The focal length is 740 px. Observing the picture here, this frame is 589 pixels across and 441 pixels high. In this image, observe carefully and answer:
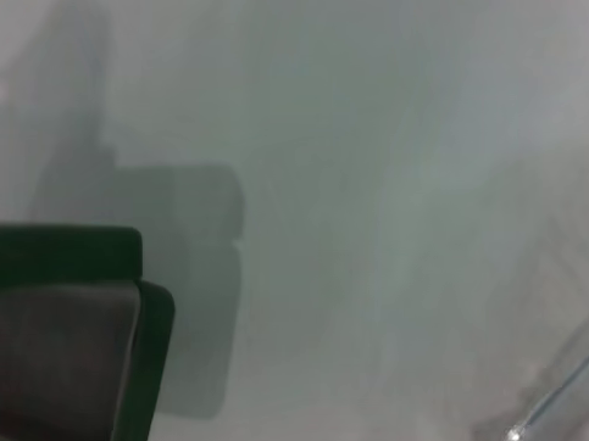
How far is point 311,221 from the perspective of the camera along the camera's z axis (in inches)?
11.40

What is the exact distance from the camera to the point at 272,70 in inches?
12.25

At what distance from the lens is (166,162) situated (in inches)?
13.16

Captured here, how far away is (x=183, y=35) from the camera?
1.112 ft

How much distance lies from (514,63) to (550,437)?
12.7cm

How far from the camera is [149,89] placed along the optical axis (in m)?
0.345

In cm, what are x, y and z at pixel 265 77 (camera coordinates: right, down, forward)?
(-1.2, -6.1, 31.2)

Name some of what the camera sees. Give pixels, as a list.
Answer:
- glasses (553, 408)

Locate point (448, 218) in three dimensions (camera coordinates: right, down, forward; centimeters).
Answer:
(5.5, -0.1, 26.1)

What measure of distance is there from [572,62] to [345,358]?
0.429 ft

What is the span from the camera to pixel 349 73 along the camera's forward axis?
0.292m

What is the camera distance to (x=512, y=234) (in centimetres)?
24.9

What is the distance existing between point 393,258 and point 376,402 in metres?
0.052

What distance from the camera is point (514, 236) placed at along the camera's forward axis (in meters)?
0.248

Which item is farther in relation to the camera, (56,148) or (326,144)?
(56,148)

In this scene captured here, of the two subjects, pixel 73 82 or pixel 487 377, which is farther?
pixel 73 82

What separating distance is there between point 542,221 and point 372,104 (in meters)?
0.080
